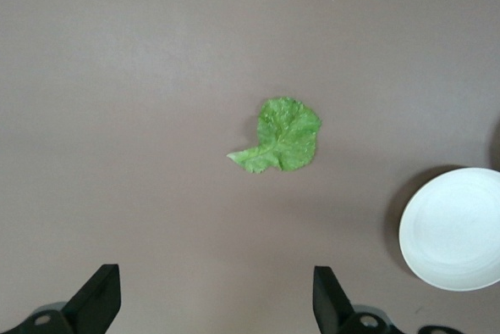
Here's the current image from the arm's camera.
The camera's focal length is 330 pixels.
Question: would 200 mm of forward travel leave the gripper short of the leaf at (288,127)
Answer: Yes

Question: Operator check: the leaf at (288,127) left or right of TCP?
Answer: right

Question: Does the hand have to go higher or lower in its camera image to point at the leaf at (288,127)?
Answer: up

